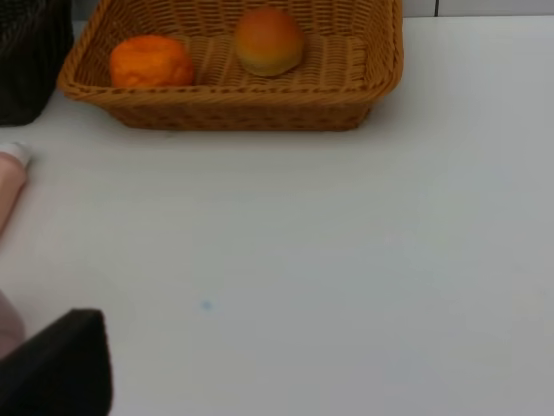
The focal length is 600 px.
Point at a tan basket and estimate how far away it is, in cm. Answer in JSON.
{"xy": [347, 13], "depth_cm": 61.9}
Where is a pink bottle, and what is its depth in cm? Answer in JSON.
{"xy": [14, 153], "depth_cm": 50.8}
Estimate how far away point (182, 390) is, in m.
0.388
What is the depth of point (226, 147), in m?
0.539
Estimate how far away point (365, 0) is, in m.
0.607
